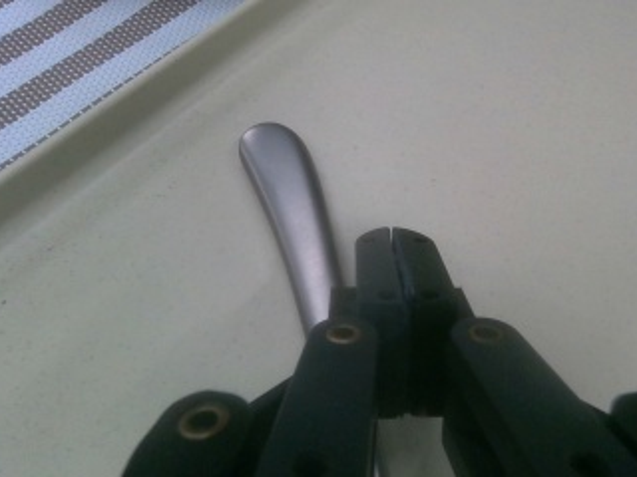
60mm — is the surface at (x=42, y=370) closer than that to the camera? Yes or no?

no

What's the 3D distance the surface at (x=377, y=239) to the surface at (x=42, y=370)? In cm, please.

It comes to 8.5cm.

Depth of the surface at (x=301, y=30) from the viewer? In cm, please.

Approximately 14.7cm.

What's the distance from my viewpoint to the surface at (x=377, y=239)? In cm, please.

It's roughly 9.5cm from the lens.

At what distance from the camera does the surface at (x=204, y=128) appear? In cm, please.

Estimated at 13.2cm.

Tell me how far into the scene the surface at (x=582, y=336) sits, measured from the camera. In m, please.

Somewhere near 0.110m.

